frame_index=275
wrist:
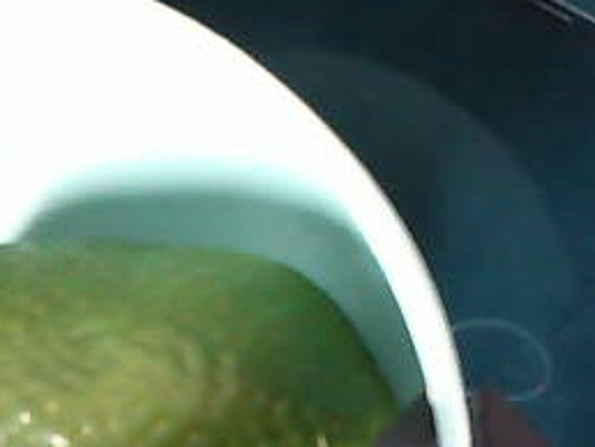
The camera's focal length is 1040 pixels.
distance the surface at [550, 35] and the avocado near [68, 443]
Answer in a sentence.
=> The direct distance between the surface at [550, 35] and the avocado near [68, 443] works out to 8.9 centimeters.
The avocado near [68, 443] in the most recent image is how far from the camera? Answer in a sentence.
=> The avocado near [68, 443] in the most recent image has a depth from the camera of 12.5 centimeters.
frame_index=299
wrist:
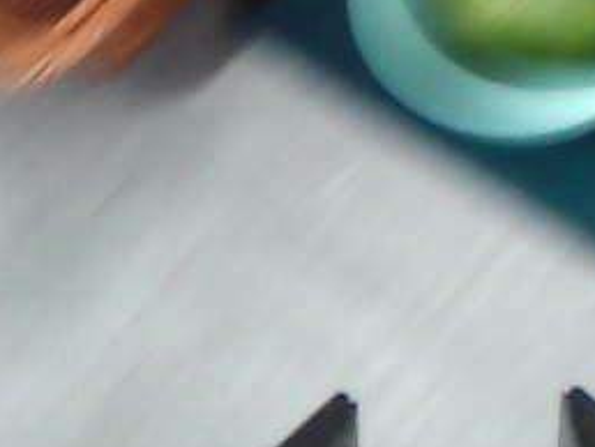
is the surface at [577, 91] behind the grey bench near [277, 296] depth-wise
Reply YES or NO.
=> NO
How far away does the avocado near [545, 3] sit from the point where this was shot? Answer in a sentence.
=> Along the camera's viewing axis, the avocado near [545, 3] is 34.4 centimeters out.
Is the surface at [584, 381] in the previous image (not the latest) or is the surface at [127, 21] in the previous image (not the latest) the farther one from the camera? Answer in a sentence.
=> Between the surface at [584, 381] in the previous image (not the latest) and the surface at [127, 21] in the previous image (not the latest), the greater distance from the camera belongs to the surface at [584, 381] in the previous image (not the latest).
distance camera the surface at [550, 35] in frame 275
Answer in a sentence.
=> The surface at [550, 35] in frame 275 appears at a camera distance of 15.5 centimeters.
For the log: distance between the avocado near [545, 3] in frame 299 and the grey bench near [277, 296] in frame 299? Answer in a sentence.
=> The segment joining the avocado near [545, 3] in frame 299 and the grey bench near [277, 296] in frame 299 has a length of 14.9 centimeters.
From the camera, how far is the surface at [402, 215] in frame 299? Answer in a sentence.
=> The surface at [402, 215] in frame 299 sits 39.5 centimeters from the camera.
